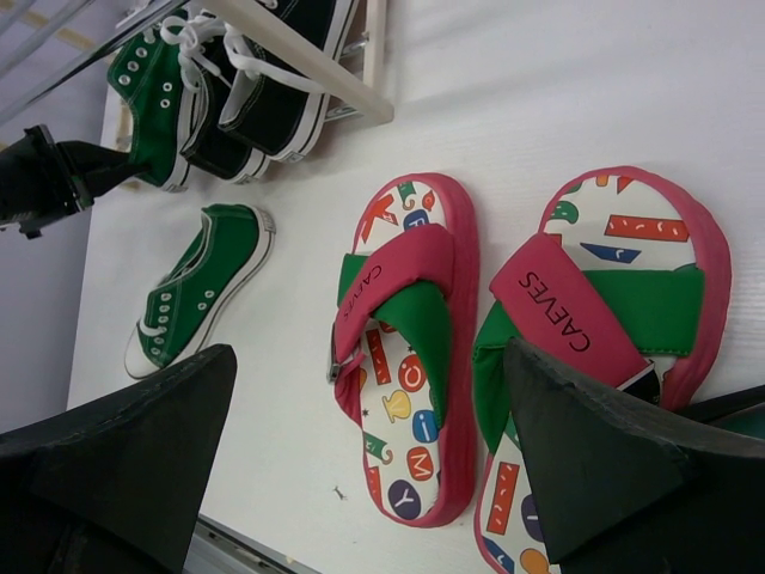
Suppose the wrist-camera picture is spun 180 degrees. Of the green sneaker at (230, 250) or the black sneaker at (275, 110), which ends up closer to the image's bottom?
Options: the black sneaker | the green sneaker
the black sneaker
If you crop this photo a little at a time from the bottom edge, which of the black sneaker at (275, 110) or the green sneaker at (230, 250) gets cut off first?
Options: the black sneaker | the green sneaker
the green sneaker
